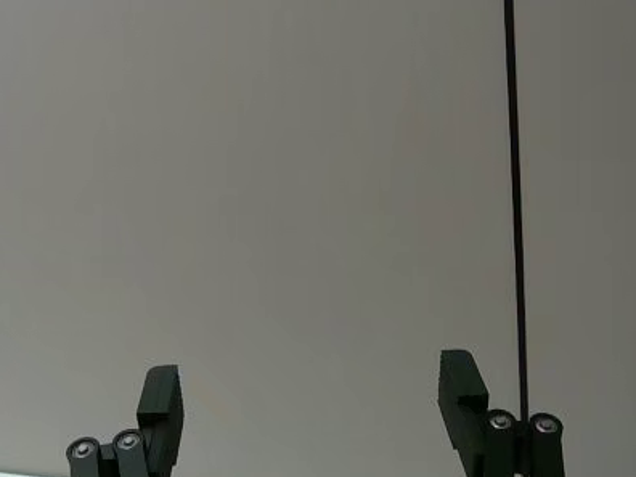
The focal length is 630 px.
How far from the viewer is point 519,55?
29.1cm

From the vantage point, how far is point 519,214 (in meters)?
0.322

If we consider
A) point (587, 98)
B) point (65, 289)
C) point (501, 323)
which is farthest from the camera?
point (65, 289)

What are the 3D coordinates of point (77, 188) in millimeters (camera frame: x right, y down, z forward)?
(-150, -31, 388)

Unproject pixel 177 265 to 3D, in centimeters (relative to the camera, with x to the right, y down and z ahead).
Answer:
(-8.7, 1.7, 39.1)

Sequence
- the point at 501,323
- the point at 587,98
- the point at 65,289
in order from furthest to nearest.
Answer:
1. the point at 65,289
2. the point at 501,323
3. the point at 587,98

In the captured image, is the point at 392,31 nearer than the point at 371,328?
Yes

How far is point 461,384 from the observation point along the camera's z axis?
15.6 cm

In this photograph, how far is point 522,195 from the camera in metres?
0.317

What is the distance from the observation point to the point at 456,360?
6.36 inches

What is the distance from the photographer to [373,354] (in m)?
0.378

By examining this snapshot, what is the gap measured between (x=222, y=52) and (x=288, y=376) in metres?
0.201

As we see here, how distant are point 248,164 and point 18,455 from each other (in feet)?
1.072

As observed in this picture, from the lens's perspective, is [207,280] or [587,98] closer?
[587,98]

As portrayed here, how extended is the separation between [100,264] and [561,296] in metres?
0.276

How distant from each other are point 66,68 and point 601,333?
0.329m

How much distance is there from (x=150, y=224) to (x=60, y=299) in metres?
0.099

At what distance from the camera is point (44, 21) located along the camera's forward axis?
1.147ft

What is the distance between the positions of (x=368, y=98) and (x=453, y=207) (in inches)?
2.81

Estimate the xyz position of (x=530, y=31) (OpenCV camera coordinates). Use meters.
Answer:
(0.097, -0.095, 0.285)

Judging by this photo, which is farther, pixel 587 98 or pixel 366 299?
pixel 366 299

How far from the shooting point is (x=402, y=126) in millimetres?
319

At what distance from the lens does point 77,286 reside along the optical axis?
419mm
